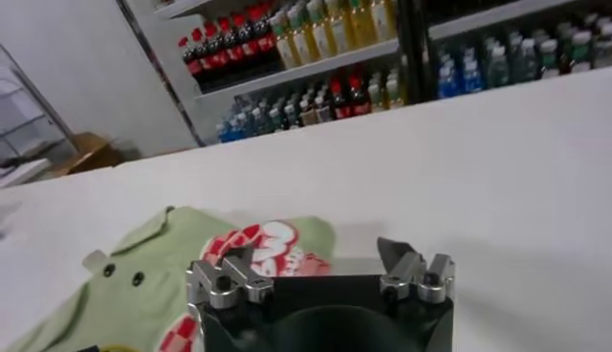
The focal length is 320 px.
What distance separates point (378, 73) from the camera? 129.0 centimeters
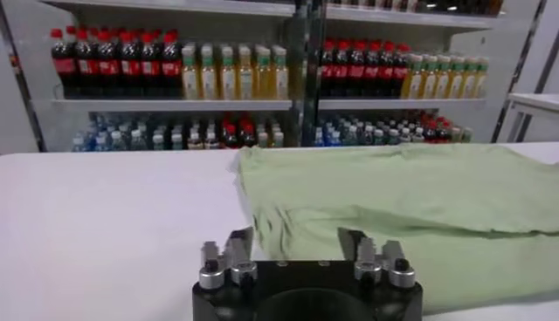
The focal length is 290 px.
What distance separates point (88, 140) from the camera? 115.1 centimeters
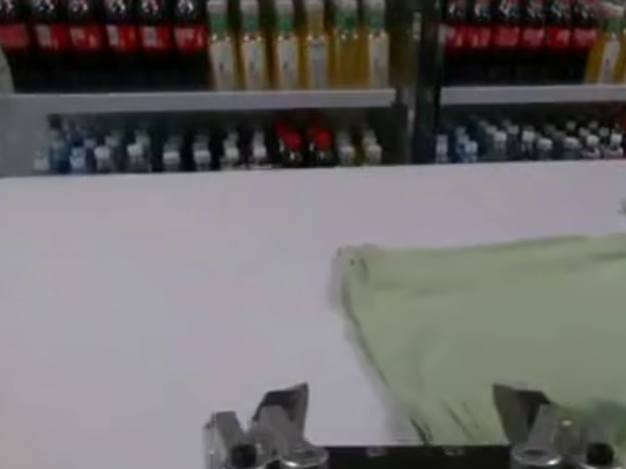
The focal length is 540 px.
What distance separates point (332, 278) from the camera? 45.2 centimeters
